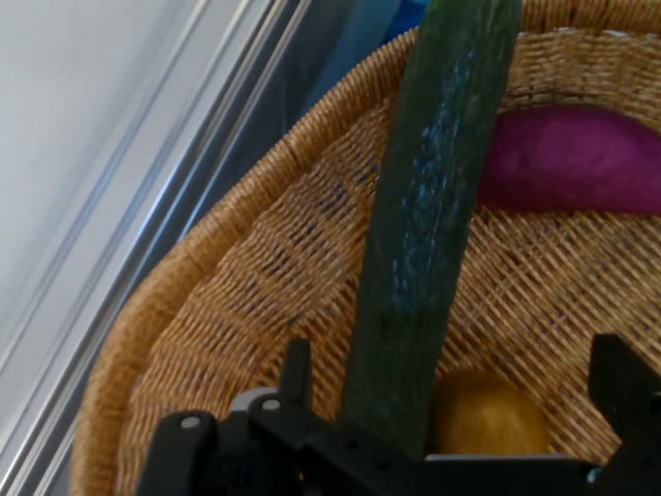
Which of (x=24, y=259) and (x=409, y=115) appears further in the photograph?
(x=24, y=259)

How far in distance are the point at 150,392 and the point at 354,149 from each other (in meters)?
0.153

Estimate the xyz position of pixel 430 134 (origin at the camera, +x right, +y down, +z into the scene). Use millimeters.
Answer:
(38, -44, 242)

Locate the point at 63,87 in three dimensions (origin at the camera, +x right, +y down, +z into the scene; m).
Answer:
(-0.192, -0.115, 0.453)

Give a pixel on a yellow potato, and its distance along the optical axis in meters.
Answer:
(485, 420), 0.244 meters

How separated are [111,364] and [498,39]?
21.3cm

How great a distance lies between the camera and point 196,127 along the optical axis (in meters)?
0.420

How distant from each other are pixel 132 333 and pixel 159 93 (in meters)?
0.210

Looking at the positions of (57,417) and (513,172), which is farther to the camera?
(57,417)

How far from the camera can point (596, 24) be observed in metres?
0.277

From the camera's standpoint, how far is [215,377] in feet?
1.042

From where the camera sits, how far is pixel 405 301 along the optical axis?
0.235 meters

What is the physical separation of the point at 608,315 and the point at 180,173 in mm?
274

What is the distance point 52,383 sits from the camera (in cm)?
39.6

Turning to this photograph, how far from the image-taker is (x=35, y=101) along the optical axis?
455 millimetres

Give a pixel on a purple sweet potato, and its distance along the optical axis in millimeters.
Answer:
[578,159], 266 millimeters

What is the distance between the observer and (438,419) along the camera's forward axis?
0.825 feet

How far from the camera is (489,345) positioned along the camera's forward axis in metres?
0.302

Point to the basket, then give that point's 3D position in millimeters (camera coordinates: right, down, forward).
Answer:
[258, 289], at (-37, 22, 316)

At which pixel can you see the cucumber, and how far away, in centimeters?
[435, 206], 23.9 centimeters

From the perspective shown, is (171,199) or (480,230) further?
(171,199)
